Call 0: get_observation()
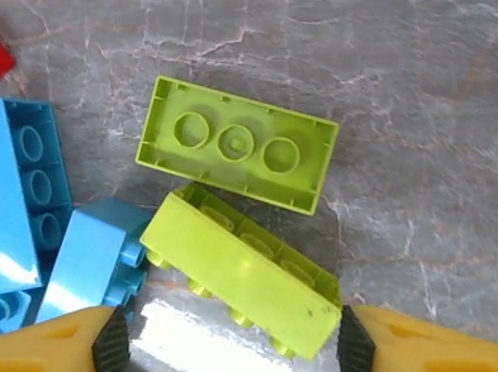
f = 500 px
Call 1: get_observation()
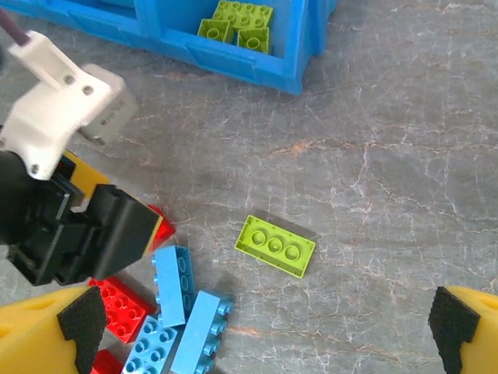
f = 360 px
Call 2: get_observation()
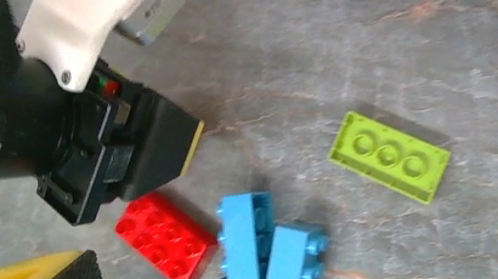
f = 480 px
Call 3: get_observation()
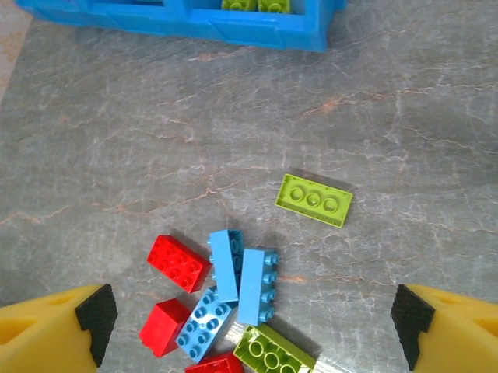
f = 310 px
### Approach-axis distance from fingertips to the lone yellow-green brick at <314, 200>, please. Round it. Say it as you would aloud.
Eighteen centimetres

